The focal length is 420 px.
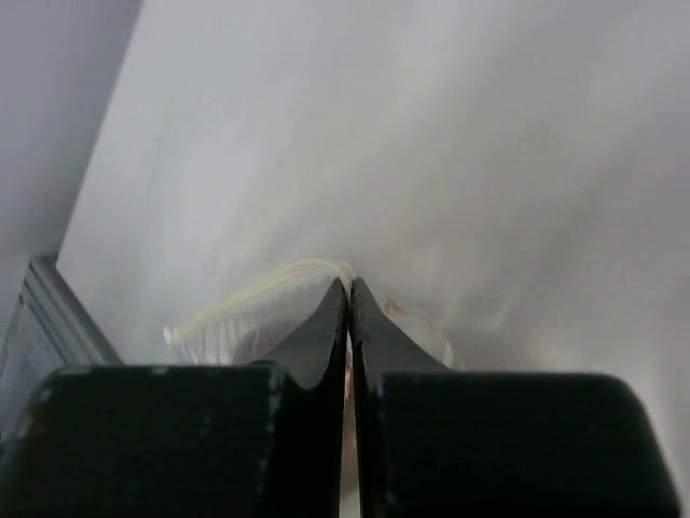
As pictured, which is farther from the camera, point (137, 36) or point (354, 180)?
point (137, 36)

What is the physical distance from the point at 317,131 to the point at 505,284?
198mm

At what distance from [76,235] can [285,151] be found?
350mm

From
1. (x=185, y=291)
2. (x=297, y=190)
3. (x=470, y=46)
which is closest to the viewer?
(x=470, y=46)

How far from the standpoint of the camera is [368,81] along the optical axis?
334mm

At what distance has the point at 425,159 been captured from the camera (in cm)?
30.9

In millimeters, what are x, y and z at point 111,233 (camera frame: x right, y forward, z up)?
(-288, 505, 34)

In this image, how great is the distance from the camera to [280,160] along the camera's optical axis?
1.238ft

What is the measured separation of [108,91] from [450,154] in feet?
1.539

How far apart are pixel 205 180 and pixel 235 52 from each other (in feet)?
0.427

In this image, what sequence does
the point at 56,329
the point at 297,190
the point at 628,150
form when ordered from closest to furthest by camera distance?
the point at 628,150, the point at 297,190, the point at 56,329

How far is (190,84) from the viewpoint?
0.449 metres

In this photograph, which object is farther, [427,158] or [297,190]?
[297,190]

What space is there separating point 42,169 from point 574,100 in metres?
0.600

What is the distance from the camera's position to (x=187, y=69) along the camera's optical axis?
45.2cm

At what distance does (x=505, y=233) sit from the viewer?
0.279 meters

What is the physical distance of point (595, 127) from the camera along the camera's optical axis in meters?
0.252

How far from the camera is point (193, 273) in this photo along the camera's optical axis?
0.433 m

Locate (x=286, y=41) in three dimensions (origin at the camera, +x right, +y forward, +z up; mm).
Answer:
(-58, 380, 200)

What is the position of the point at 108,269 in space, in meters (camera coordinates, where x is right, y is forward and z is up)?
(-0.293, 0.508, -0.009)

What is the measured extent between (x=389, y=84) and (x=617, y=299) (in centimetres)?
21.8

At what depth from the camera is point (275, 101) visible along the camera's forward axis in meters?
0.385
